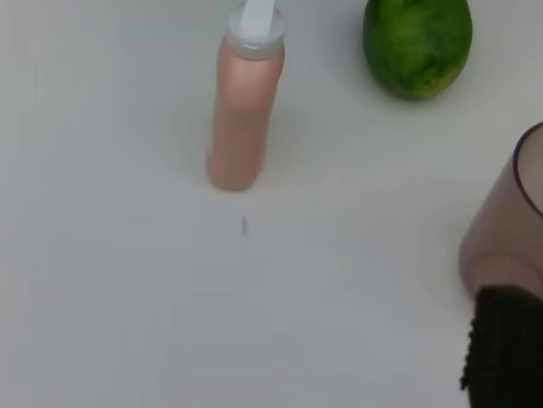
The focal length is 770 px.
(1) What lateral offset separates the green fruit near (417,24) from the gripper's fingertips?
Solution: right: 12.5 cm
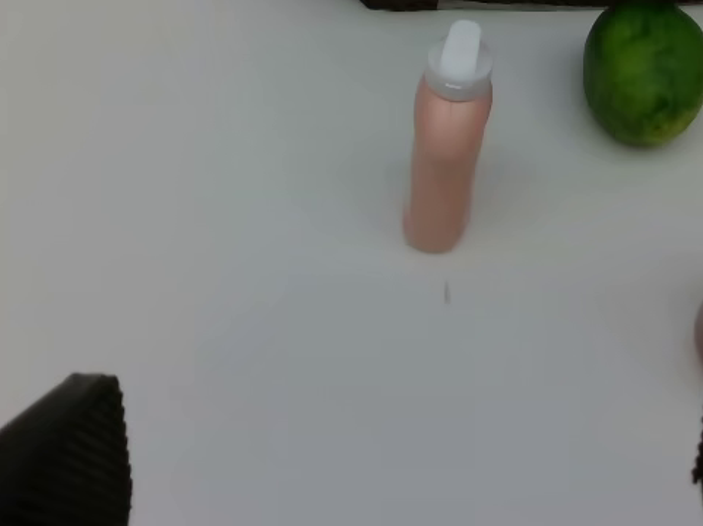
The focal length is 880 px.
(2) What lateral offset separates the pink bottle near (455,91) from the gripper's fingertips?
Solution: right: 2.4 cm
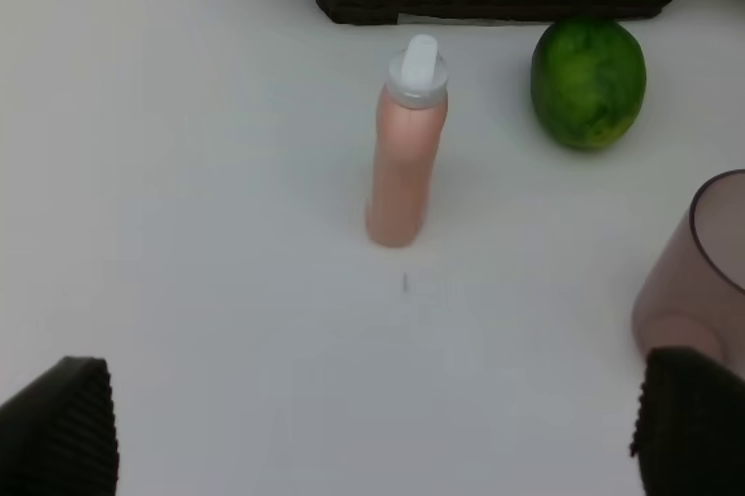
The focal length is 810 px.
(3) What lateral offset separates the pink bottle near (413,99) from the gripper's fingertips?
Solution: right: 2.4 cm
